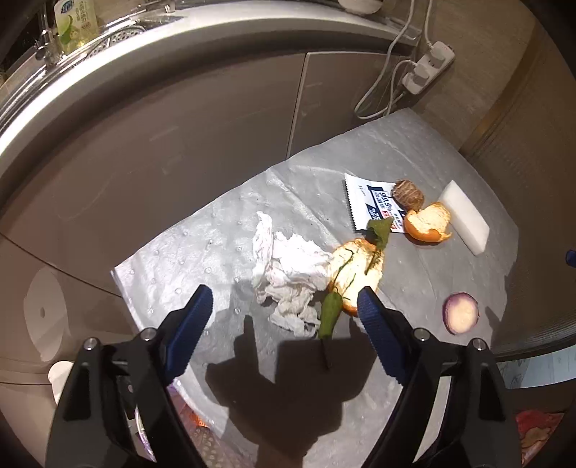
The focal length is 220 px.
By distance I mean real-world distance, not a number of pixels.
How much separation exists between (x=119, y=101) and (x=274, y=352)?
0.262m

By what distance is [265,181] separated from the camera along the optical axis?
236 millimetres

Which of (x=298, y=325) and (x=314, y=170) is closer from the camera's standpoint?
(x=298, y=325)

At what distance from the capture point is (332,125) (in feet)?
1.339

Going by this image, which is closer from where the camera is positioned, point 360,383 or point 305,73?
point 360,383

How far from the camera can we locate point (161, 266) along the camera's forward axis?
7.27 inches

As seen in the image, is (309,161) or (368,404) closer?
(368,404)

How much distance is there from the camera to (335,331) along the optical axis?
177 millimetres

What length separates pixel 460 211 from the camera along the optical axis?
232 mm

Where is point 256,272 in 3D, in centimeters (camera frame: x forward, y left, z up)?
(16.4, 2.0, -2.9)

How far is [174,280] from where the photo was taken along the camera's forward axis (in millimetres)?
181

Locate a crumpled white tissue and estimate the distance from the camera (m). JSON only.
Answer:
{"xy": [288, 279], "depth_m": 0.162}

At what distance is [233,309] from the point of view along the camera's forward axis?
17.7 centimetres

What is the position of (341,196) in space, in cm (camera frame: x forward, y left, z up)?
(23.8, -6.4, 4.1)

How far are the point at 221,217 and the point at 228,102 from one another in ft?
0.463

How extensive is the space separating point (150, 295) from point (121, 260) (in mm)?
197

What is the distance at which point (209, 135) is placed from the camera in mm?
248

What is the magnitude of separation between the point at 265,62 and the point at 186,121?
116 millimetres
